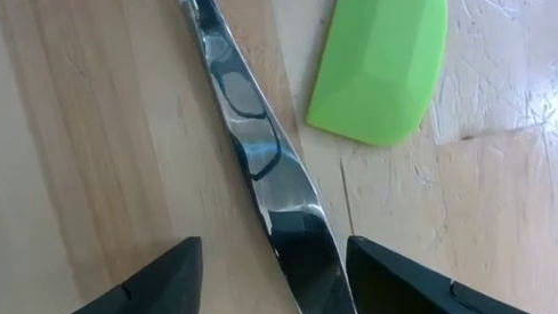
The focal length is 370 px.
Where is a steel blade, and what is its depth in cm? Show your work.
Location: (260, 161)
Edge pixels: (253, 201), (309, 178)
Span in the image = √((309 − 253)² + (201 − 178)²) = 61 px
Physical span ≈ 1.8 cm
Distance from the camera = focal length × physical span / span in the image = 370 × 1.8 / 61 = 10.9 cm
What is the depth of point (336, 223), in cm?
11.3
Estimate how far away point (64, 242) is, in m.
0.099
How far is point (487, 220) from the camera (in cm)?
12.3
